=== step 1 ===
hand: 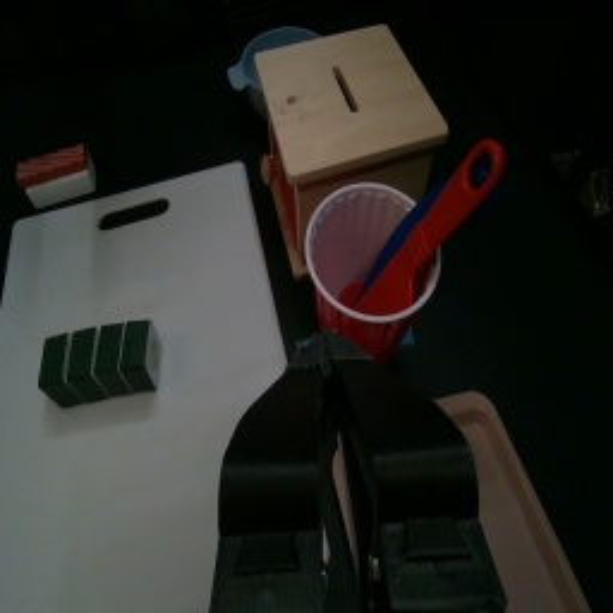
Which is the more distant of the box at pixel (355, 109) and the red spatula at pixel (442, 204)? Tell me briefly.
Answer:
The box is the more distant one.
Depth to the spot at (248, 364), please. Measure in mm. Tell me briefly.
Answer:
About 359 millimetres from the camera.
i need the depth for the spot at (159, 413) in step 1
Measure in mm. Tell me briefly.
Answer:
That's 339 millimetres.
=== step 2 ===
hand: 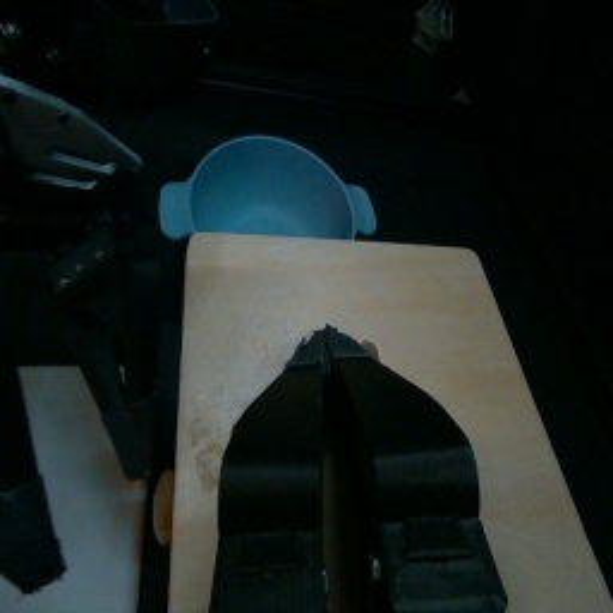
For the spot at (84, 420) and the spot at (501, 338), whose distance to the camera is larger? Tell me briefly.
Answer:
The spot at (84, 420), it's more distant.
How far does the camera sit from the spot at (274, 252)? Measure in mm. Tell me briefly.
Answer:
Roughly 169 millimetres.
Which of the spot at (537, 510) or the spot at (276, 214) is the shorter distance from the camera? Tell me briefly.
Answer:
Should be the spot at (537, 510).
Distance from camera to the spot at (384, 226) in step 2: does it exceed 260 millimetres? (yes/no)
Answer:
Yes.
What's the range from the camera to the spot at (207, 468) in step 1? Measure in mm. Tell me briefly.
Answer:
I'd estimate 317 millimetres.
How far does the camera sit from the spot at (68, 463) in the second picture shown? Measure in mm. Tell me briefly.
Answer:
The camera is 214 millimetres from the spot at (68, 463) in the second picture shown.
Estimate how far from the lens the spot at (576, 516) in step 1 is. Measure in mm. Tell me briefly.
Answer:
Looks like 300 millimetres.
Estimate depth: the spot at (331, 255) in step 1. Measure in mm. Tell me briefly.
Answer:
It's roughly 328 millimetres from the lens.
